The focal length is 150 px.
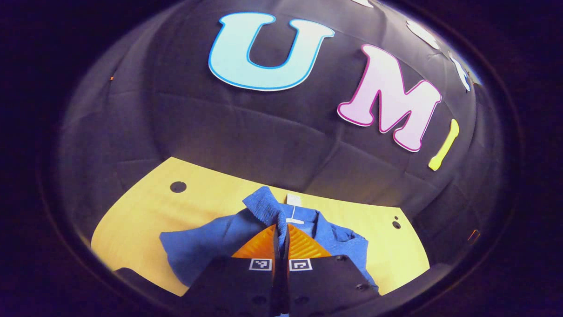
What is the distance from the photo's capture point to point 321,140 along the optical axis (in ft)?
1.373

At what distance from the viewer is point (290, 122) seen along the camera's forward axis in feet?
1.286

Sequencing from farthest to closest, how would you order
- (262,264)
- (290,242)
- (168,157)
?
(168,157) > (290,242) > (262,264)

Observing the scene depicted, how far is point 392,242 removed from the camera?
0.343m

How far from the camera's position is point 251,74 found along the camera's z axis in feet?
1.052

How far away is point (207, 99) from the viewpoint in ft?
1.198

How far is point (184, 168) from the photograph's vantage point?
0.473 meters

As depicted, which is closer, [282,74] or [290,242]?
[290,242]

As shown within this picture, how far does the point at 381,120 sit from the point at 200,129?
553 millimetres

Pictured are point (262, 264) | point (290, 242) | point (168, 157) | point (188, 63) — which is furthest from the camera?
point (168, 157)

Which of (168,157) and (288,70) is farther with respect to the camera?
(168,157)

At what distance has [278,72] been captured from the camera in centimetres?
31.7

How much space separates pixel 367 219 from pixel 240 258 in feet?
1.841

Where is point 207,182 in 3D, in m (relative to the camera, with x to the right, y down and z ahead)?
(-0.251, 0.091, 0.457)

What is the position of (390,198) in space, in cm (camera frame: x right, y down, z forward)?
(50.5, 20.5, 53.3)

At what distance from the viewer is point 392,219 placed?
470 mm

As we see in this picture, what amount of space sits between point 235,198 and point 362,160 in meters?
0.430

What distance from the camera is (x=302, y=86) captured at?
0.337 meters

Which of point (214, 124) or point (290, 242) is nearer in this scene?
point (290, 242)

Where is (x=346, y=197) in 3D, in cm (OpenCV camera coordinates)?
(26.5, 17.9, 54.7)

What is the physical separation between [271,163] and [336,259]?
414mm

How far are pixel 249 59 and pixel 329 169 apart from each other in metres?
0.445

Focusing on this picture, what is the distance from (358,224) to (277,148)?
16.12 inches
